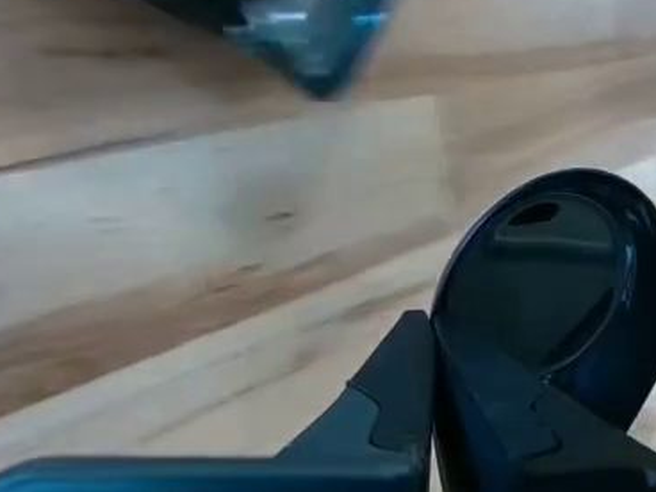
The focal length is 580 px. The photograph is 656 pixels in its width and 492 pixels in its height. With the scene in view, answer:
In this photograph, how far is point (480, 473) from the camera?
0.226ft

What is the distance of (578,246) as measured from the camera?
0.119m

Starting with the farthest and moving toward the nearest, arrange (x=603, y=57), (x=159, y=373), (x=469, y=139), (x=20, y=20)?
(x=603, y=57), (x=469, y=139), (x=159, y=373), (x=20, y=20)

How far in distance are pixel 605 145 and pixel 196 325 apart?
17.5cm

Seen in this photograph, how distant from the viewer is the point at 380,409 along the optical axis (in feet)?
0.219

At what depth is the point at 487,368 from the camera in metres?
0.078

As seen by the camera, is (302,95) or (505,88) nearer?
(302,95)

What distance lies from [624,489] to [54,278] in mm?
106

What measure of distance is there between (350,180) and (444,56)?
50mm

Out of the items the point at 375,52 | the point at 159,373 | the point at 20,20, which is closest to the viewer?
the point at 20,20

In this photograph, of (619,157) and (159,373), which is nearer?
(159,373)

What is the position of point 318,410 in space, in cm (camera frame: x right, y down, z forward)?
(-0.2, 4.3, 15.3)

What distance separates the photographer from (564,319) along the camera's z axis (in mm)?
120

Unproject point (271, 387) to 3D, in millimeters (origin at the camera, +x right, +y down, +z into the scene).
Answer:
(-13, 35, 144)

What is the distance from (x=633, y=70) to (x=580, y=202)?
0.146 metres

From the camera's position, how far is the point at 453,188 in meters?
0.174

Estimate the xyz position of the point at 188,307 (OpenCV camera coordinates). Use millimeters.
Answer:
(-30, 13, 130)

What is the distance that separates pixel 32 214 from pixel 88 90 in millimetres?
26

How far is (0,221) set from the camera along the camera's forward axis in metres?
0.109

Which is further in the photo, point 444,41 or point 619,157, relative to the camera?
point 619,157

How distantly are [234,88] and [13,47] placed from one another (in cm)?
4.2

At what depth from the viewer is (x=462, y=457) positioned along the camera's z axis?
0.076 meters

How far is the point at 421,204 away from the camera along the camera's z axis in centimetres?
16.7
